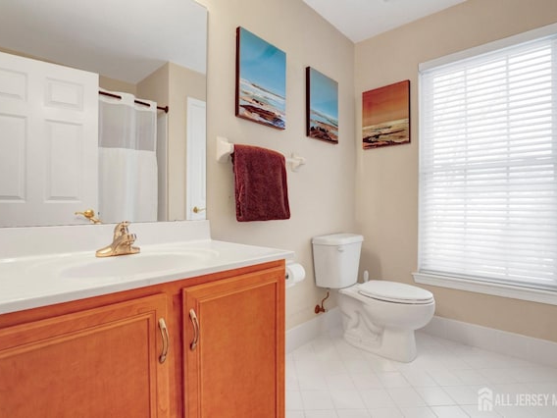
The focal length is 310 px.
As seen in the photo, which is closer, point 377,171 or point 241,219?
point 241,219

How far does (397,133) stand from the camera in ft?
7.91

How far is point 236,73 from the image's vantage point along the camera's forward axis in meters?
1.65

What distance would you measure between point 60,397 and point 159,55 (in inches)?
51.5

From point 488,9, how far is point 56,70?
2.52m

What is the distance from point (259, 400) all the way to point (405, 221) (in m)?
1.81

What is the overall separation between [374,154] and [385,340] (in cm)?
142

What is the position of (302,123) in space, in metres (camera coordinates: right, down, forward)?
(0.16, -0.59, 2.11)

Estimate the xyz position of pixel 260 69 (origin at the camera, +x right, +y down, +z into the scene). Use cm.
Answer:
(-11, -80, 176)

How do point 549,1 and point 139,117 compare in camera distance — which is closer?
point 139,117

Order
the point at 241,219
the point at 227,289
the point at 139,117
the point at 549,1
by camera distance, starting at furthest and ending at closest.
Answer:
the point at 549,1 → the point at 241,219 → the point at 139,117 → the point at 227,289

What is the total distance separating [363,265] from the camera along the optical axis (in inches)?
104

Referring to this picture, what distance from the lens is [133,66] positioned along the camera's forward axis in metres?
1.28

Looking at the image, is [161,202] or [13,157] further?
[161,202]

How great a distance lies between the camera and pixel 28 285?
0.67 metres

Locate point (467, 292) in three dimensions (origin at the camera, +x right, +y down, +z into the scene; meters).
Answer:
(1.30, 0.58, 2.17)

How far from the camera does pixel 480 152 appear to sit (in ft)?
6.96

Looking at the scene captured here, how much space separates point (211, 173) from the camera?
1.55m

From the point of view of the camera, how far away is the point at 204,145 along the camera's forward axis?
1515 mm

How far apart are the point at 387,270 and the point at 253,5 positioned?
2084mm

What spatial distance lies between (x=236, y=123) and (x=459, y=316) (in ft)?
6.56

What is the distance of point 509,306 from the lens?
2014mm

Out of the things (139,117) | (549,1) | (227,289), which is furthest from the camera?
(549,1)
